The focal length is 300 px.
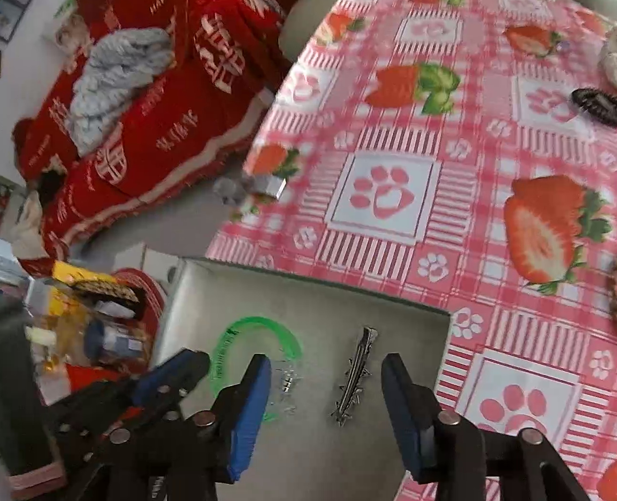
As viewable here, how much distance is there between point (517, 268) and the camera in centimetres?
14.4

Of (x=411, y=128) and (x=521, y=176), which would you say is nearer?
(x=521, y=176)

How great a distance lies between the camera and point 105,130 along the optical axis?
108.6 cm

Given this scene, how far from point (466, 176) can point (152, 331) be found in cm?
66.2

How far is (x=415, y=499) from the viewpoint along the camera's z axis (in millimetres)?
121

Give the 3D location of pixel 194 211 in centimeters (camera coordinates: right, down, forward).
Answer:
(-49.2, -17.8, 120.4)

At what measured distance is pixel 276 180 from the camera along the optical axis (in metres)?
0.258

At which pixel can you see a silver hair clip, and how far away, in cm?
(357, 373), 16.1 cm

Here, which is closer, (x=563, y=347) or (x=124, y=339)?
(x=563, y=347)

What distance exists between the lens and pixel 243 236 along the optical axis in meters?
0.259

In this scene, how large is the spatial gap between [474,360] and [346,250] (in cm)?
11.1

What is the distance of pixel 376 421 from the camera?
0.147 meters

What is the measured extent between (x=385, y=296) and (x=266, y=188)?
6.25 inches

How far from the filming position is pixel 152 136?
0.933 meters

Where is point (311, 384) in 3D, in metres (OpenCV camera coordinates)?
(0.001, 0.084, 0.173)

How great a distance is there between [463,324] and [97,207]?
1.644 m

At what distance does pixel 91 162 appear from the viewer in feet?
3.618

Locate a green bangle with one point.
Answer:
[256,323]

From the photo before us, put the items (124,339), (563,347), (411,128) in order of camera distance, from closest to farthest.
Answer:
(563,347)
(411,128)
(124,339)
